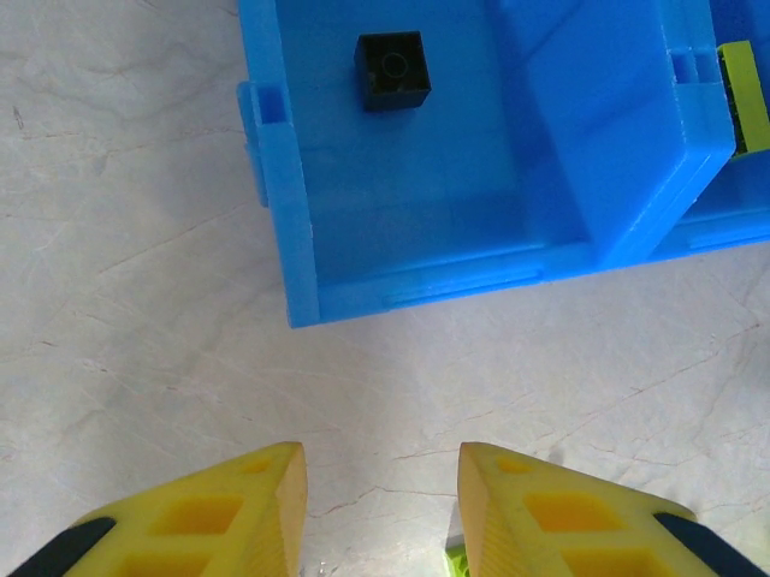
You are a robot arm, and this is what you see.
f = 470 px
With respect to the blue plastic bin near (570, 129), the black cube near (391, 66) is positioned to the left in the frame.
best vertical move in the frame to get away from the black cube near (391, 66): down
